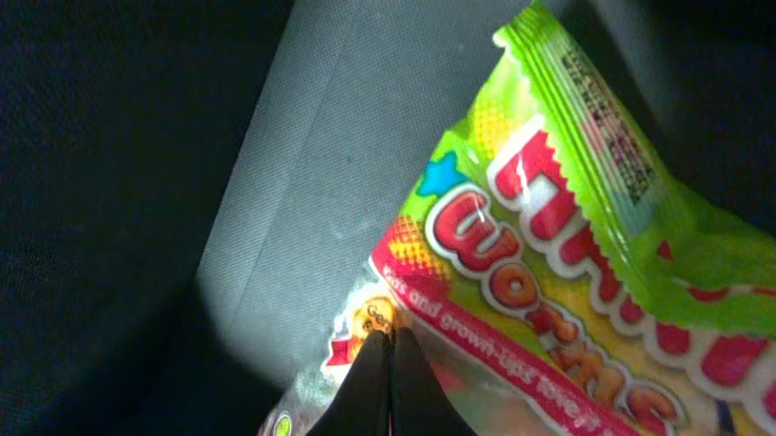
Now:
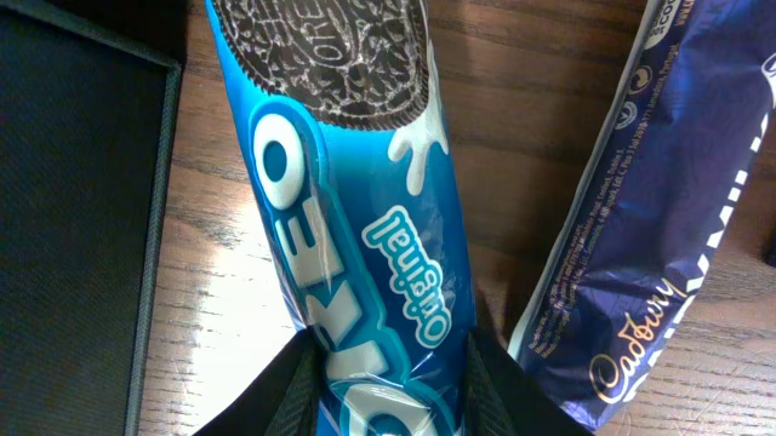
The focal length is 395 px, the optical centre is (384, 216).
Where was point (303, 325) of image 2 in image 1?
moved
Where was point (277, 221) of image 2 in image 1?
moved
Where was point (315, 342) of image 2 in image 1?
on the gripper
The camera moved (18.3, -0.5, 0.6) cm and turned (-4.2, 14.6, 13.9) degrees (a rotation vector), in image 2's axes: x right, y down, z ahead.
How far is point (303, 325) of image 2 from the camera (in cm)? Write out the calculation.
Same point in image 1: it moved, so can't triangulate
Depth ~ 8.9 cm
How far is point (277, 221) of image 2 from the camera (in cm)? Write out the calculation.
Same point in image 1: it moved, so can't triangulate
Depth ~ 7.9 cm
